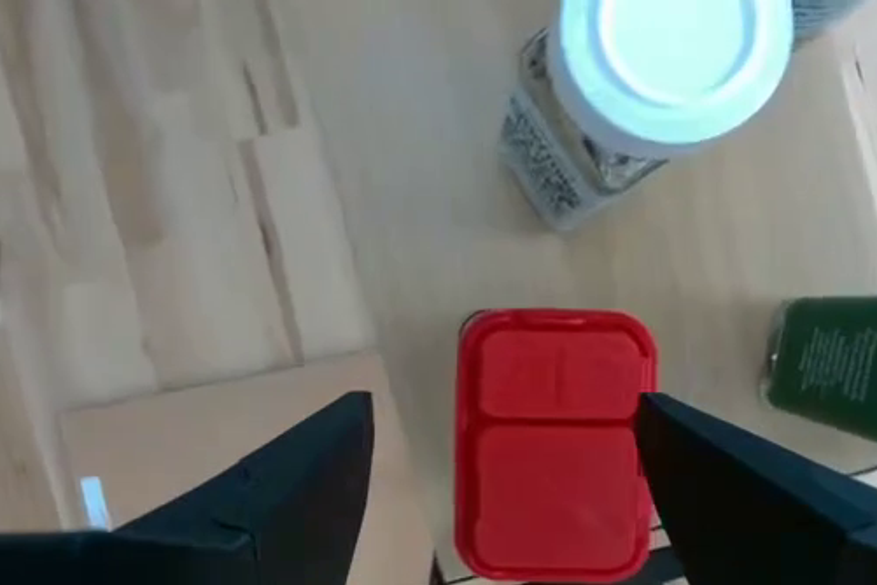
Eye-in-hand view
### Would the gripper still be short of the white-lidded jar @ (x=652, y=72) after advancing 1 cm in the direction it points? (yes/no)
Yes

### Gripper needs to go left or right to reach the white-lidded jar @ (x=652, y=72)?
Right, no doubt.

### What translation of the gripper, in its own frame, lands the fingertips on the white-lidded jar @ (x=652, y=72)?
Move the gripper 2.7 cm to the right, 6.2 cm up and 2.2 cm forward.

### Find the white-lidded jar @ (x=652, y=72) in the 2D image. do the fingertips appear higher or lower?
The fingertips are lower in the 2D image.

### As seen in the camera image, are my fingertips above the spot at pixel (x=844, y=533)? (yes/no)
Yes.

